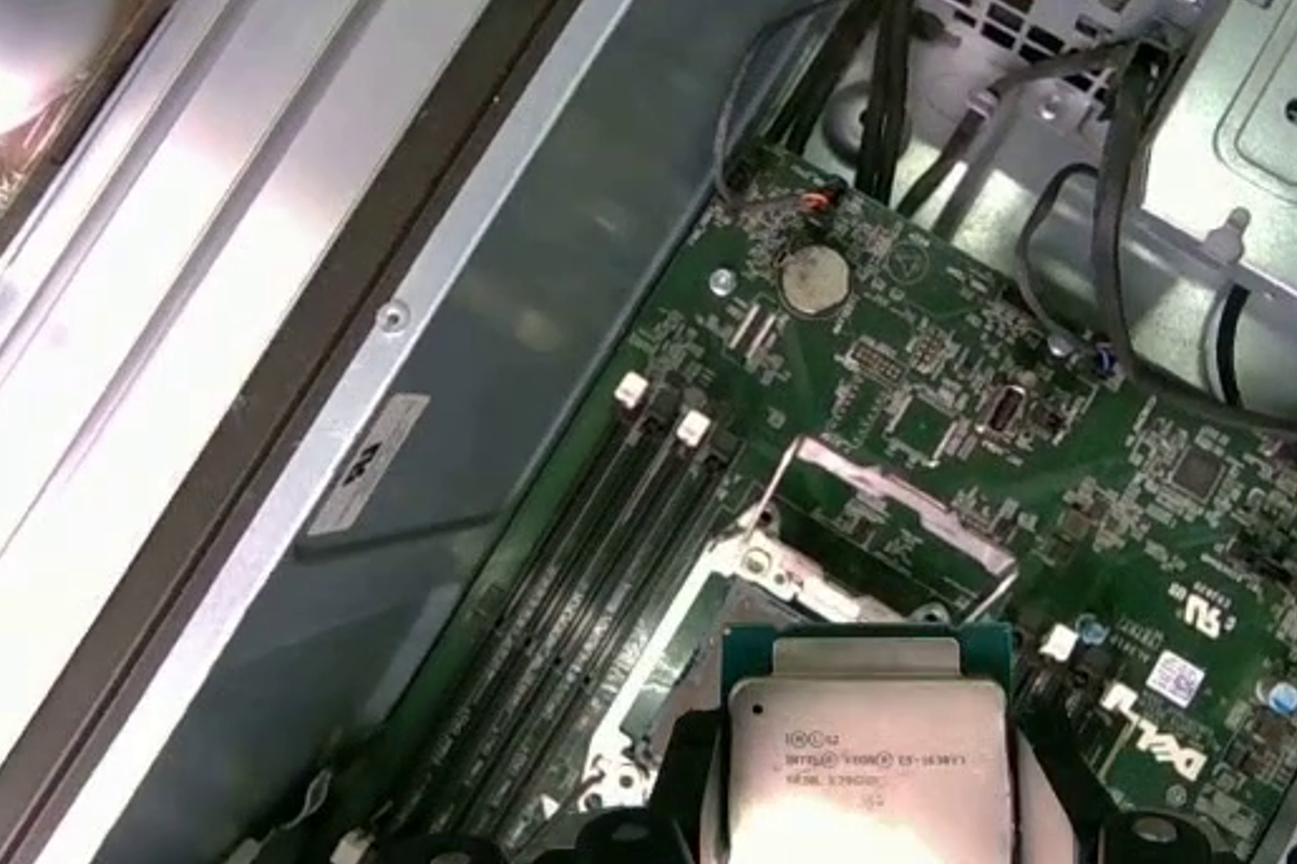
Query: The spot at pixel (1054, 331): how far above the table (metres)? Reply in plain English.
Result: It's 0.019 meters up.
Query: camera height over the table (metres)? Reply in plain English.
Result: It's 0.311 meters up.
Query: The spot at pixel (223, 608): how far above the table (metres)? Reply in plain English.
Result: Its height is 0.171 meters.
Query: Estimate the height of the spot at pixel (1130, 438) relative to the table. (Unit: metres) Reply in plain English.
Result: It's 0.016 meters up.
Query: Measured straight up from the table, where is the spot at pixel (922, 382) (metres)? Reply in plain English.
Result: It's 0.018 meters up.
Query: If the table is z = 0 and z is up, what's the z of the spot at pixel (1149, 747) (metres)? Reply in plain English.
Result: Its height is 0.016 meters.
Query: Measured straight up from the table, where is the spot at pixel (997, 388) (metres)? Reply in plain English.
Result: It's 0.020 meters up.
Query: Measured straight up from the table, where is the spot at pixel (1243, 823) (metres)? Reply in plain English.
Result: It's 0.016 meters up.
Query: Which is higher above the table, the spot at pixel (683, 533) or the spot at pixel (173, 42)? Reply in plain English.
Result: It's the spot at pixel (683, 533).
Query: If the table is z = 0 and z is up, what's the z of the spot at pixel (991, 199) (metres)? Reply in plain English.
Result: It's 0.000 meters up.
